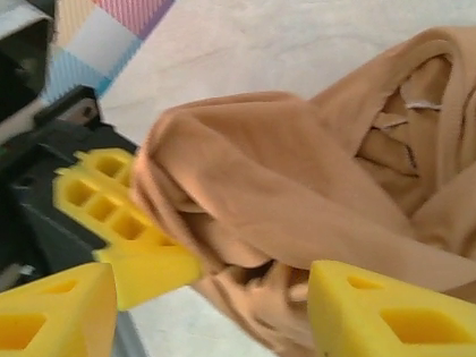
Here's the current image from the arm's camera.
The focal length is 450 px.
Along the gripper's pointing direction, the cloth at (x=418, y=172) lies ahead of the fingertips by 18.5 cm.
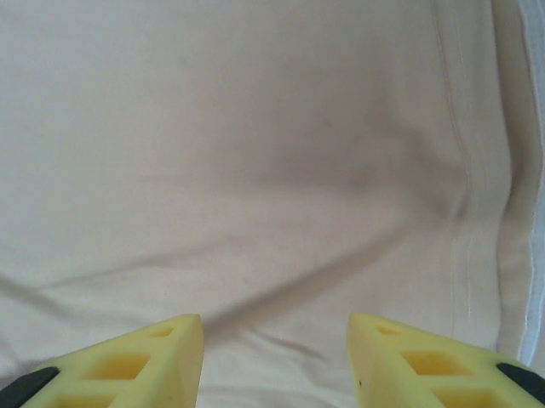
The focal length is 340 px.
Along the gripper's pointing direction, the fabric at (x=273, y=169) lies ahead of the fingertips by 6.5 cm.
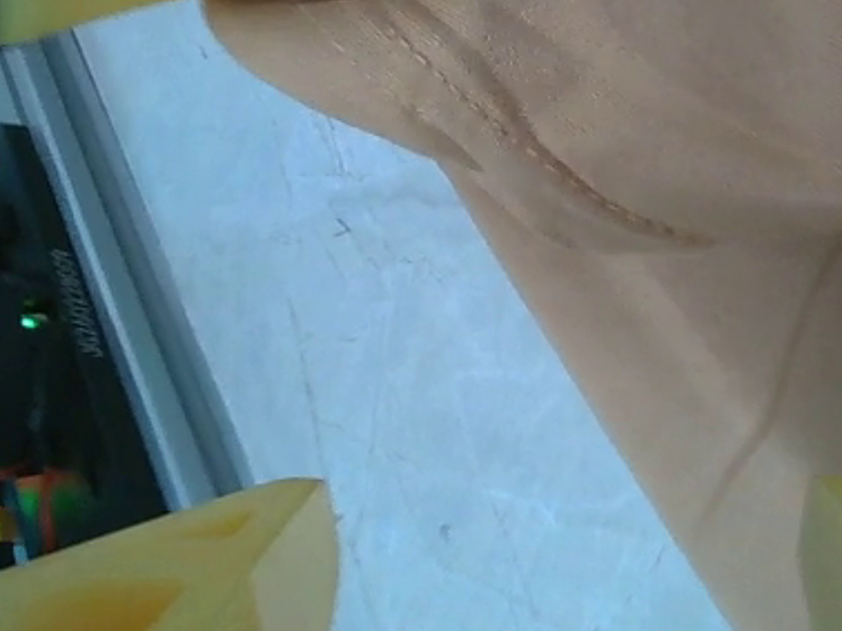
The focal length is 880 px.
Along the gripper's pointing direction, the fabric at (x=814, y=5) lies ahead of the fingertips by 3.2 cm.
